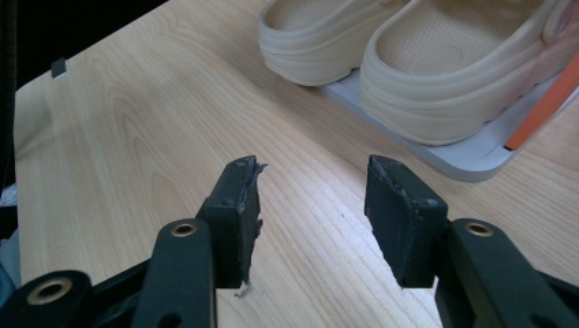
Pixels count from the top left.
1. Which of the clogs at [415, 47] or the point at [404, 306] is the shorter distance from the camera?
The point at [404, 306]
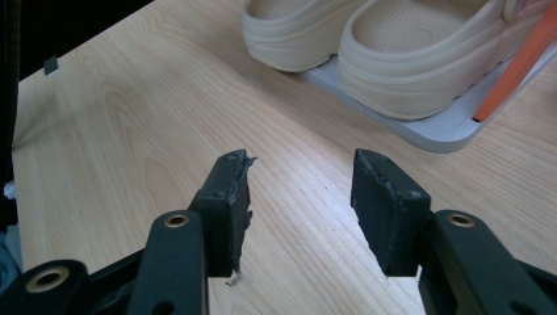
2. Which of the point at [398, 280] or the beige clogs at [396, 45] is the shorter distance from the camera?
The point at [398, 280]
